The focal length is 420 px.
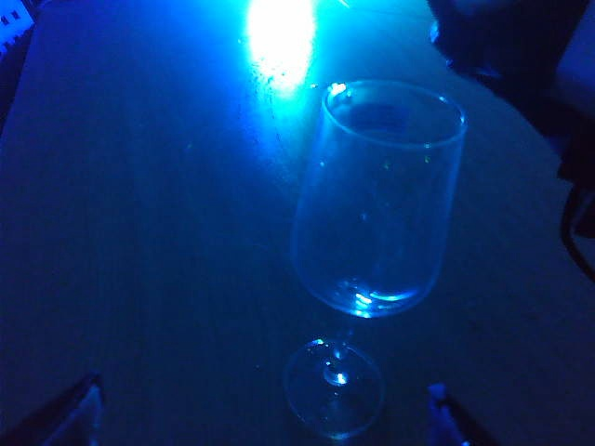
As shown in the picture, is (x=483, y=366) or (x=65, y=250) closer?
(x=483, y=366)

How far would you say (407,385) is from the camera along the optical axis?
0.323m

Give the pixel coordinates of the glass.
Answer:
(377,200)

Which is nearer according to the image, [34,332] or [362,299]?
[362,299]

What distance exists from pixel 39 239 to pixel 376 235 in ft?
1.218

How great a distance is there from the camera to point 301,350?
0.338 meters

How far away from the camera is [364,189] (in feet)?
0.560

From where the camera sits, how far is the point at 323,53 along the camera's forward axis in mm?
815

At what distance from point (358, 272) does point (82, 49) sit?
78.6 centimetres

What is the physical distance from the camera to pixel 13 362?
31.8cm

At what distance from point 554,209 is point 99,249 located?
49.8 centimetres

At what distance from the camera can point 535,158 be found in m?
0.578

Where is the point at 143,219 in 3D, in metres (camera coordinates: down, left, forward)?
(-0.005, 0.169, 0.441)

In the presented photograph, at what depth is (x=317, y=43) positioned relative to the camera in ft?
2.813

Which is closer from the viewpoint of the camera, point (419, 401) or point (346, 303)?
point (346, 303)

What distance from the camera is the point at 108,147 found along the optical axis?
0.537m

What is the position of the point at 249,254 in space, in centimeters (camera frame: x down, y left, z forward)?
(3.0, 5.5, 41.4)

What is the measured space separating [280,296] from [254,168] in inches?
7.94
